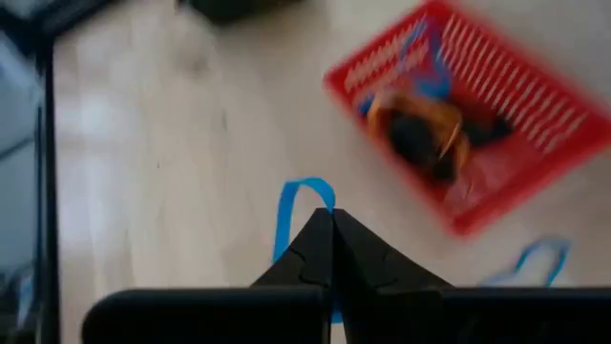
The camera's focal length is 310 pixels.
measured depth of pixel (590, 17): 10 inches
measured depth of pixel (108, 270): 12 inches
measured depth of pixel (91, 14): 18 inches
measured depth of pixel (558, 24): 10 inches
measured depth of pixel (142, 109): 14 inches
